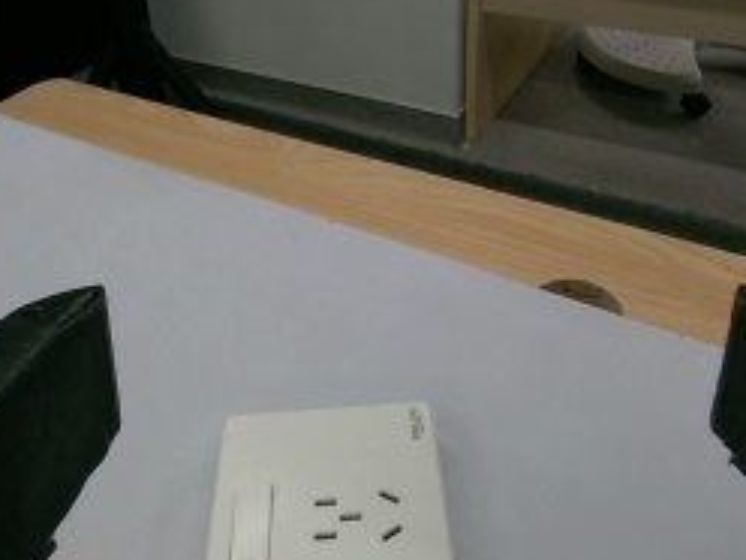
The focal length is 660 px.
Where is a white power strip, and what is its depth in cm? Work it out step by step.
Position in the image: (329, 546)
Edges: (215, 516), (443, 516)
Span in pixels = 443 - 215 = 228 px
True span: about 8.2 cm
Distance = focal length * true span / span in pixels = 660 * 8.2 / 228 = 23.7 cm
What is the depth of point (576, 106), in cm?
170.6
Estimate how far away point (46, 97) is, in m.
0.608
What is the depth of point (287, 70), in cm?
174.4
